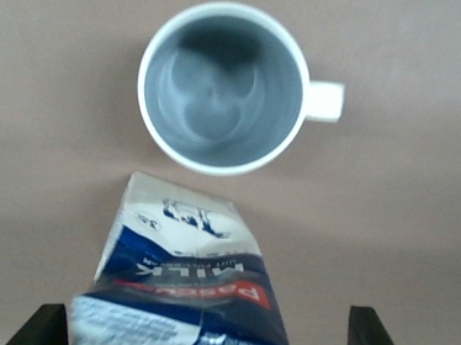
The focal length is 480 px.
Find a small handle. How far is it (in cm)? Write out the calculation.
Position in the image: (326, 95)
Opposite edges: (323, 121), (326, 82)
Span in the image = √((326 − 323)² + (121 − 82)²) = 39 px
True span ≈ 2.0 cm
Distance from the camera = focal length × true span ÷ span in the image = 480 × 2.0 ÷ 39 = 24.6 cm
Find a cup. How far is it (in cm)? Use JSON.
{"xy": [227, 90], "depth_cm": 31.8}
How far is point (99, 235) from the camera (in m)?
0.33
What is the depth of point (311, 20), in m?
0.32
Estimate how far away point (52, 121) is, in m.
0.31
